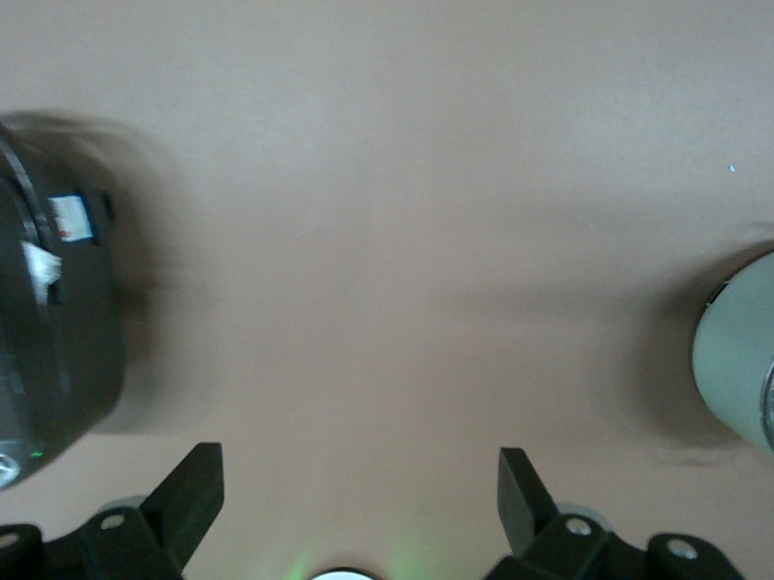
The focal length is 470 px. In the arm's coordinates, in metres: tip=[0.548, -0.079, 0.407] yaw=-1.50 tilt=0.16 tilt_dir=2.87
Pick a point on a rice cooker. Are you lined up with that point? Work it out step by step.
Rice cooker: at (48, 351)
Where the gripper would land: (400, 266)
Offset right in the picture ≈ -0.331 m
Offset up in the picture ≈ -0.050 m
Picture right, in the arm's axes = (cos(yaw), sin(yaw)) = (cos(-1.50), sin(-1.50)) = (0.071, -0.997)
Picture up, in the arm's axes = (-sin(yaw), cos(yaw)) = (0.997, 0.071)
Move = offset right · picture right + offset up · picture up = -0.331 · (0.071, -0.997) + (-0.050) · (0.997, 0.071) = (-0.073, 0.326) m
Target = tip + move = (0.548, -0.079) + (-0.073, 0.326) = (0.475, 0.247) m
Distance to move = √((-0.073)² + 0.326²) = 0.334 m
Lined up (within 0.02 m)? 0.334 ≥ 0.02, so no
